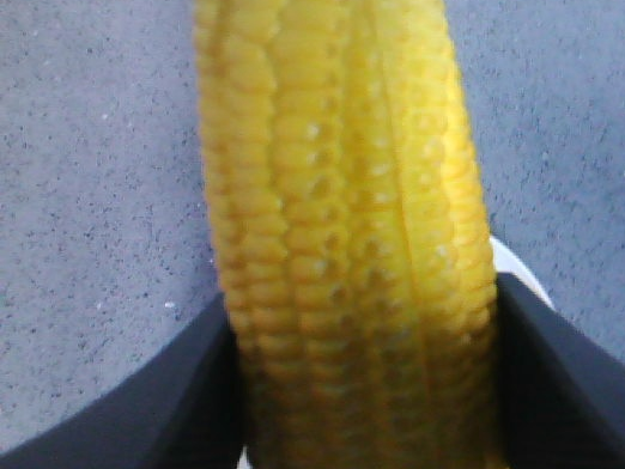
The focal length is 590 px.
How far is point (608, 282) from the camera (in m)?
0.374
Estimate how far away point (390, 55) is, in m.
0.088
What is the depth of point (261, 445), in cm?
10.0
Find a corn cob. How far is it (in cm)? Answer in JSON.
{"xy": [344, 189], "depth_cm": 8.8}
